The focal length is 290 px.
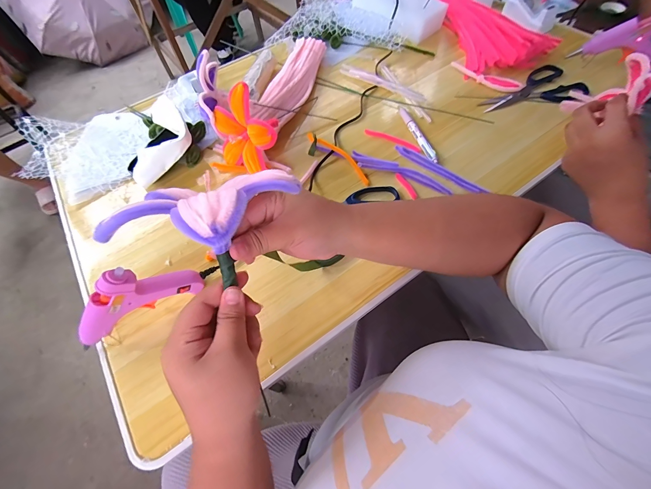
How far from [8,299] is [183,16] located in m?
1.799

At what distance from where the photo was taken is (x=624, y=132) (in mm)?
345

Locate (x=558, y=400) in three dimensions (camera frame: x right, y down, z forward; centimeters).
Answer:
(14.9, 9.9, 18.4)

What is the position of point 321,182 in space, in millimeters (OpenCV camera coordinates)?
(-6, -95, 442)

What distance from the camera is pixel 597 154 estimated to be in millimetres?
362

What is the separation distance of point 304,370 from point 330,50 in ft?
3.046

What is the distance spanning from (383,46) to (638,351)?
2.015 feet

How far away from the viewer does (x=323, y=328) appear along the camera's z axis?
13.52 inches

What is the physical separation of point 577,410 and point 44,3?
2786 mm

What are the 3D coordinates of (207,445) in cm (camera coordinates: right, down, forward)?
(-8.6, 14.6, 21.0)

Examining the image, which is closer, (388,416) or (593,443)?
(593,443)

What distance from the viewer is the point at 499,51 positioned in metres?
0.517

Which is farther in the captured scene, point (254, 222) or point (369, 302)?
point (369, 302)

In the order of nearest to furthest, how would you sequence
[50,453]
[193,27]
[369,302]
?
1. [369,302]
2. [50,453]
3. [193,27]

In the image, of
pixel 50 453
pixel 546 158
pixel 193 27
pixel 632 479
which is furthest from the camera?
pixel 193 27

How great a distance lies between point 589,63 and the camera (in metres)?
0.516

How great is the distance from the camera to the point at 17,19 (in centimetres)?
173.4

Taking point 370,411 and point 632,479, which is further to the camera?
point 370,411

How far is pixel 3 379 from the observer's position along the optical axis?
39.59 inches

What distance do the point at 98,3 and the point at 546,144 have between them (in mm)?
2561

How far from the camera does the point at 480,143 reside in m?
0.482

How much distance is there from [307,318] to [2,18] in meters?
2.806

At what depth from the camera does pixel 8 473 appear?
0.898 meters
